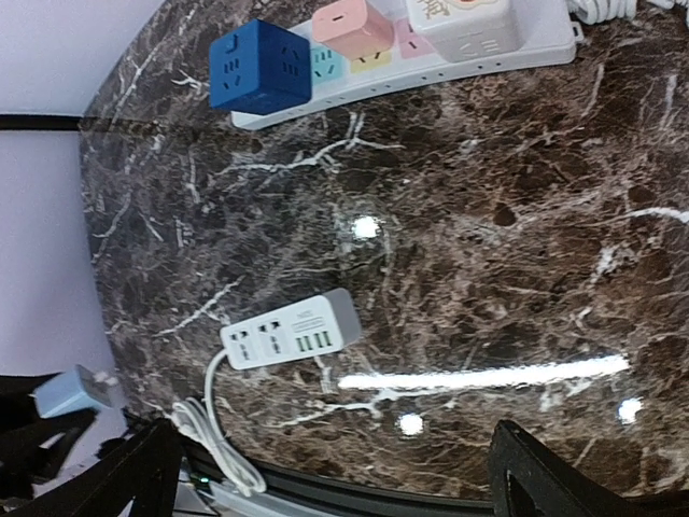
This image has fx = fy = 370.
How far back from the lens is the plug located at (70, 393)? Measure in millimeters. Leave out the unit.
187

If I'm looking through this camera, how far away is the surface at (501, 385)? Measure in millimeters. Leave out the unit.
248

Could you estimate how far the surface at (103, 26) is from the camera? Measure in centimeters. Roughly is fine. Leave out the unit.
48

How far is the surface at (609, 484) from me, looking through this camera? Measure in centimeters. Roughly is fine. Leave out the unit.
20

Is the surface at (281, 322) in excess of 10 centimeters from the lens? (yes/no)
yes

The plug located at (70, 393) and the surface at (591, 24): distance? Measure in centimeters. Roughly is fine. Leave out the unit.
43

